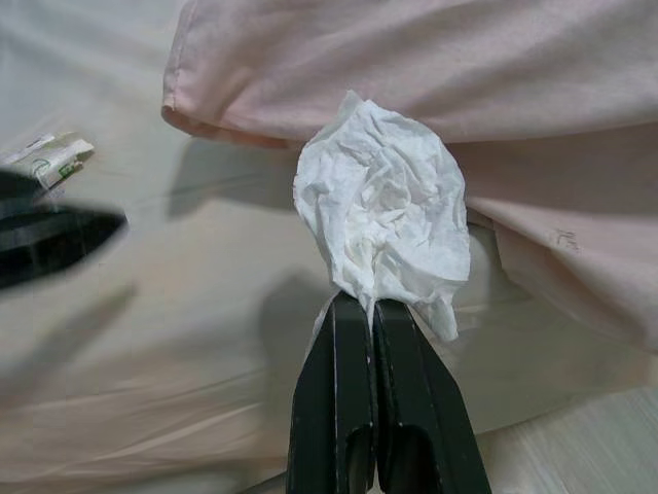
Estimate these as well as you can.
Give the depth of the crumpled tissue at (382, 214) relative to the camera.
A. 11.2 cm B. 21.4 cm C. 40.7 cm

A

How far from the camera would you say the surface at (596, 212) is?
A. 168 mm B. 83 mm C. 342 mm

A

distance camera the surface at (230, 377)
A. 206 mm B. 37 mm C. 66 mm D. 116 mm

A

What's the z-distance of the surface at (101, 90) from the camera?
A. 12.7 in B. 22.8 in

A

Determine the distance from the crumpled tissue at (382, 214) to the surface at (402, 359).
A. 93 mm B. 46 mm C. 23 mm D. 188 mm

B

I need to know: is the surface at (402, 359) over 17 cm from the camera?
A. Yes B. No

B

